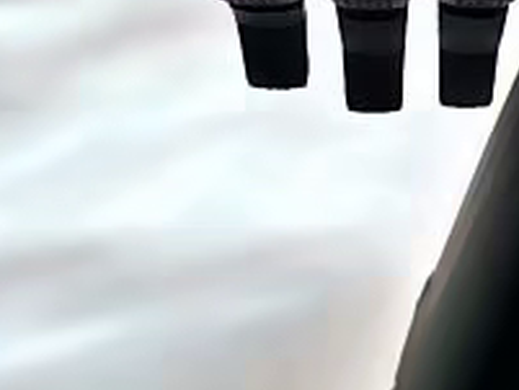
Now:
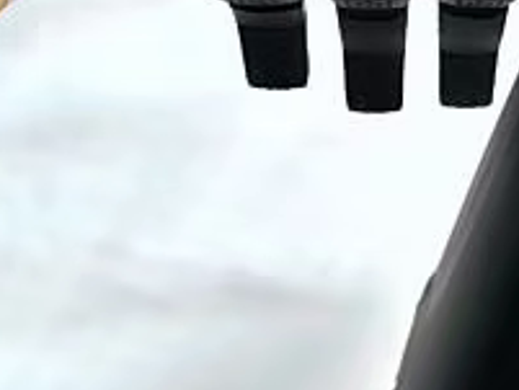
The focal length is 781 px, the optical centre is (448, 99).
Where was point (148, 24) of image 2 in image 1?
out of view
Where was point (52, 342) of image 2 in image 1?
out of view
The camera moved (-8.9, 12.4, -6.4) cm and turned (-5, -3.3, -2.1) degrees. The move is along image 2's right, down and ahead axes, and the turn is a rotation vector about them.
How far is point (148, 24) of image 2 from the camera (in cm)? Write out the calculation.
Match in image 1: out of view, so can't triangulate
Estimated depth ≈ 32.3 cm
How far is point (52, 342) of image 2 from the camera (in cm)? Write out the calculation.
Match in image 1: out of view, so can't triangulate
Estimated depth ≈ 29.7 cm
